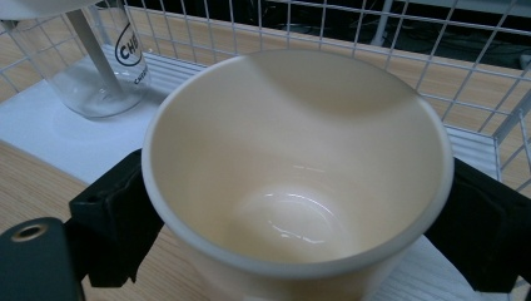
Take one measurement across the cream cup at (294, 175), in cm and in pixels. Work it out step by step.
Physical span ≈ 7.5 cm
Opposite edges: (143, 175), (452, 175)
Span in pixels = 452 - 143 = 309 px
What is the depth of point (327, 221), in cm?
13.0
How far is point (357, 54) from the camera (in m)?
0.300
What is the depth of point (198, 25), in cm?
36.0
